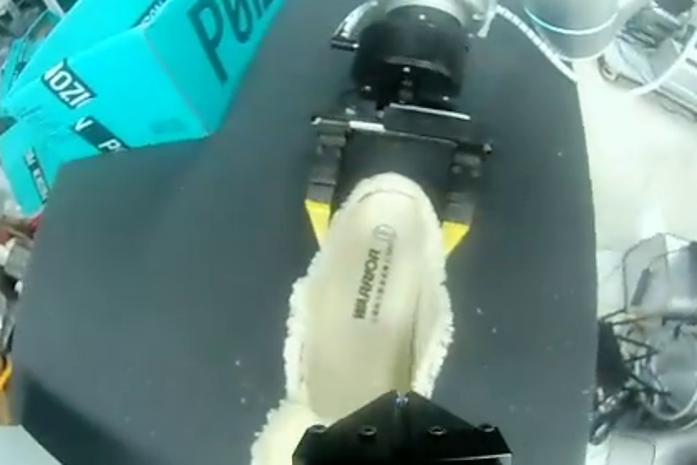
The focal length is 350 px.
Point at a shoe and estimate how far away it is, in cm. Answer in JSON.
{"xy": [369, 321], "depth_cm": 24.4}
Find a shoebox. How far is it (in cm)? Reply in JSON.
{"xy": [141, 67], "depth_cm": 19.3}
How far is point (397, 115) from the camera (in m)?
0.233
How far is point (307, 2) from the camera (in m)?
0.368
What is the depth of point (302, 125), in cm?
31.0
